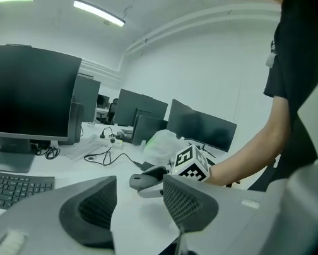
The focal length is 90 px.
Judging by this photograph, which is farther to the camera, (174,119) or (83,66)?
(83,66)

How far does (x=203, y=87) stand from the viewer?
4.772ft

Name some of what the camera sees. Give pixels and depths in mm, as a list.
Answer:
- mouse [146, 181]: 264 mm

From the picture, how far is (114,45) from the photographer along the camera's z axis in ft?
7.539

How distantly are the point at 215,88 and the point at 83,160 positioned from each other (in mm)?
1732

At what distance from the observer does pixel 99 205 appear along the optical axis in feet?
0.225

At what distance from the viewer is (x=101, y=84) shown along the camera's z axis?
2.844 m

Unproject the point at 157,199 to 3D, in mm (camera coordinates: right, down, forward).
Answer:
(3, 271, 310)

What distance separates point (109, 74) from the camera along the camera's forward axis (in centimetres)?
278.7

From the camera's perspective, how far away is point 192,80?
1.567 m

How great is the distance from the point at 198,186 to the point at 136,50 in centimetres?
346.0

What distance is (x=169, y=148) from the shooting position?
1.733 ft

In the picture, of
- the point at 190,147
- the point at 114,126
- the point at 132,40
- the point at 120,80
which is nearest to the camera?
the point at 190,147

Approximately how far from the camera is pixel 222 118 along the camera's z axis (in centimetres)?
125.2

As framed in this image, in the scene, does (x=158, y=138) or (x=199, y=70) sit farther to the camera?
(x=199, y=70)

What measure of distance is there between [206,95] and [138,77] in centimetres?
200.5

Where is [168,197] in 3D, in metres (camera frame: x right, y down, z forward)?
(0.014, 0.081, 0.098)

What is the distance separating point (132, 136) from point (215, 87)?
139.9 centimetres
